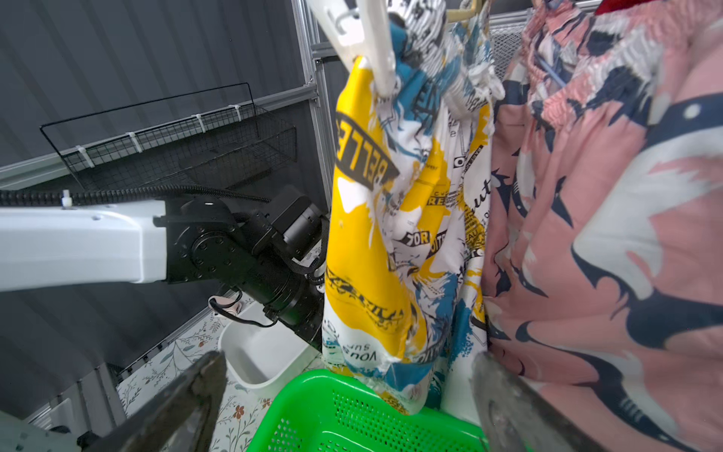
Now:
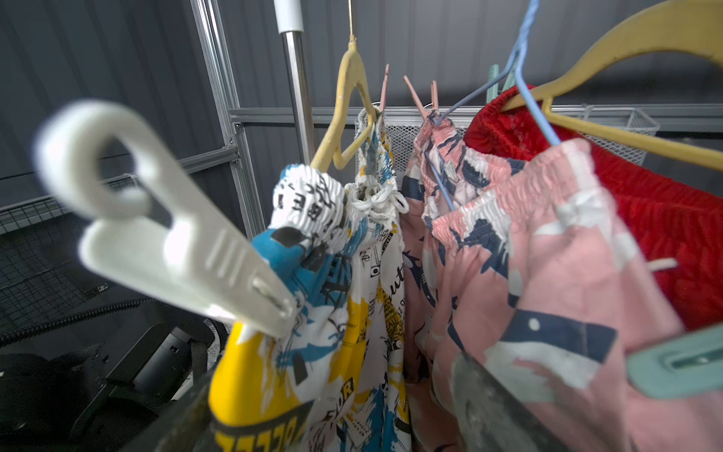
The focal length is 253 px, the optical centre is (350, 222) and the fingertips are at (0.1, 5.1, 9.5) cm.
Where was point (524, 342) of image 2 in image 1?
[674, 138]
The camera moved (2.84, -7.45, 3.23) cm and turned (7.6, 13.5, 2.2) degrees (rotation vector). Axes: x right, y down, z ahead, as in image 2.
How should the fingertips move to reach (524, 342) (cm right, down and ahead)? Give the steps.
In image 1: (674, 138)
Lens distortion: small, but non-square pixels can throw off triangulation
Depth by eye ≈ 12.3 cm
Right of the camera ≈ 8.5 cm
Down from the camera ≈ 5.5 cm
From the fingertips = (right, down, depth) − fingertips = (8.5, 5.5, 12.3) − (0.1, 5.1, 9.5) = (8.4, 0.4, 2.8) cm
Would the fingertips close on that exact spot? no
